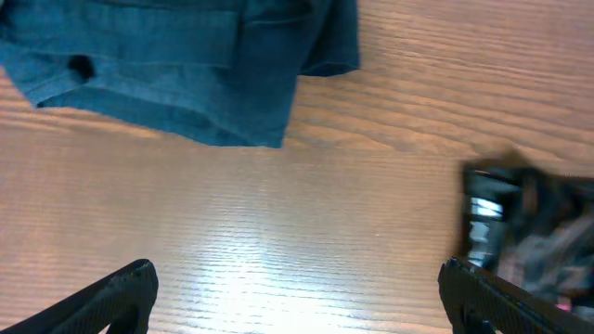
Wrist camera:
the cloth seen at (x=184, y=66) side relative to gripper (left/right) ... left
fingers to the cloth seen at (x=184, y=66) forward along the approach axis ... 183 millimeters
